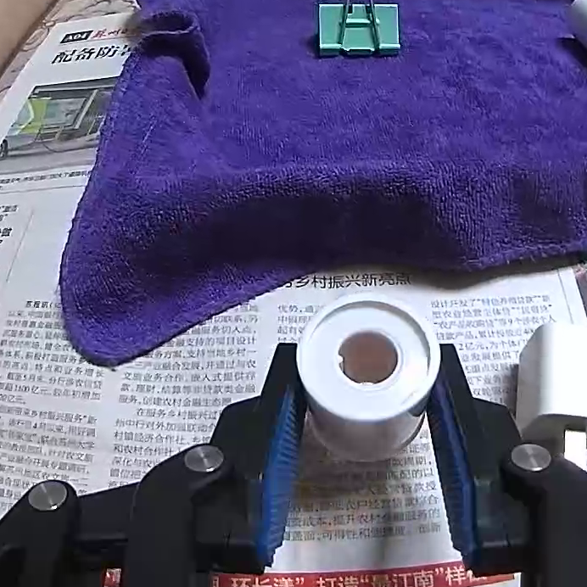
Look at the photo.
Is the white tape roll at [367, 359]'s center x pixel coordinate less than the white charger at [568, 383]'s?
yes
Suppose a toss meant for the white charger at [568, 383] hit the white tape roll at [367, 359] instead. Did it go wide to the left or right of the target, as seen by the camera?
left
